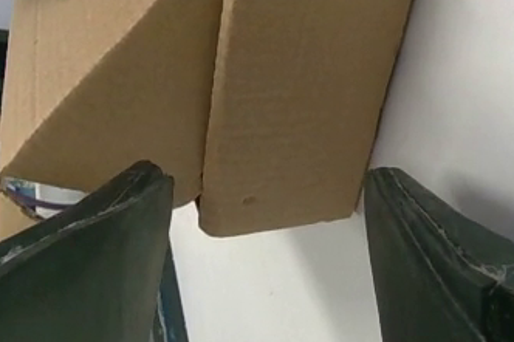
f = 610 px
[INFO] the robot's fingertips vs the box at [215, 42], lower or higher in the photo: lower
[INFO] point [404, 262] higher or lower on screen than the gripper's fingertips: lower
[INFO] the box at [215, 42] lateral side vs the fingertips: left
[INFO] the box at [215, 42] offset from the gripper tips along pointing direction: 1.0 inches
